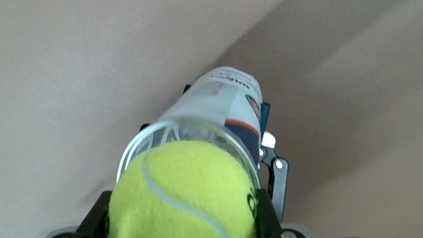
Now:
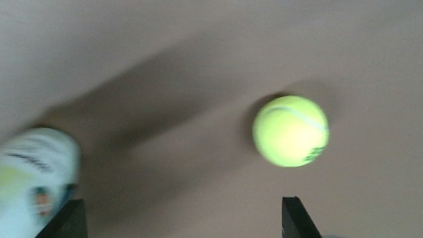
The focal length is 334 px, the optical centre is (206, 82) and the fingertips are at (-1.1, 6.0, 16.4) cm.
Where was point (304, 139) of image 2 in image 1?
out of view
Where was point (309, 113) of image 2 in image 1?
out of view
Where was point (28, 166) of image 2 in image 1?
[232, 81]
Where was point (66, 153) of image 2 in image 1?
[252, 79]
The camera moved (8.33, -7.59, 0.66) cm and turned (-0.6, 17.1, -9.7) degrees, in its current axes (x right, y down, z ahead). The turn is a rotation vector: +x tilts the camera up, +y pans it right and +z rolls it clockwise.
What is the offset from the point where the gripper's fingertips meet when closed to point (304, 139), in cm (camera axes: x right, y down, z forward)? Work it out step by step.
Same point in image 1: out of view, so can't triangulate
Depth by eye ≈ 29.8 cm
Right of the camera = (x - centre x) × depth / focal length = (304 - 206) × 29.8 / 334 = 8.7 cm
Down from the camera = (y - centre y) × depth / focal length = (139 - 82) × 29.8 / 334 = 5.1 cm
From the fingertips = (right, down, depth) - fingertips = (8.7, 5.1, 29.8) - (-1.1, 6.0, 16.4) = (9.8, -0.9, 13.4) cm
Would closing now pinch that exact spot? no
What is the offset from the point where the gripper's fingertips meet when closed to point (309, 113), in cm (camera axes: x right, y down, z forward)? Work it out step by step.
Same point in image 1: out of view, so can't triangulate
Depth by eye ≈ 30.7 cm
Right of the camera = (x - centre x) × depth / focal length = (309 - 206) × 30.7 / 334 = 9.5 cm
Down from the camera = (y - centre y) × depth / focal length = (113 - 82) × 30.7 / 334 = 2.8 cm
From the fingertips = (right, down, depth) - fingertips = (9.5, 2.8, 30.7) - (-1.1, 6.0, 16.4) = (10.6, -3.2, 14.3) cm
Would closing now pinch that exact spot? no
